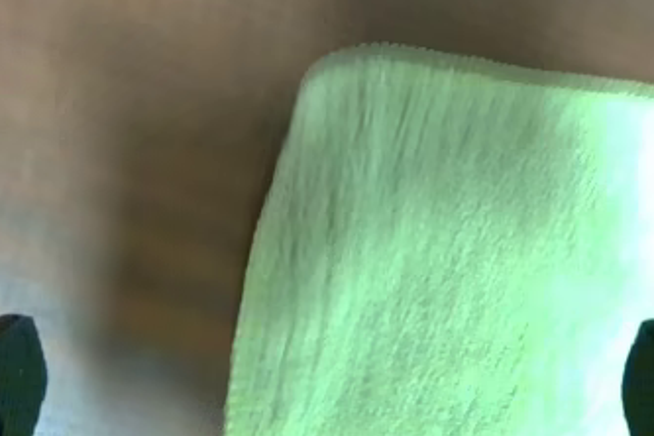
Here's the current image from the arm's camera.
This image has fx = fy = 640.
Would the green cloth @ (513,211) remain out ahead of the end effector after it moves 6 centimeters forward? Yes
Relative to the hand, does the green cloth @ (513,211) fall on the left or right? right
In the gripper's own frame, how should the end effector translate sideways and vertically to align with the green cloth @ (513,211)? Right by 5.5 centimeters, down by 3.3 centimeters
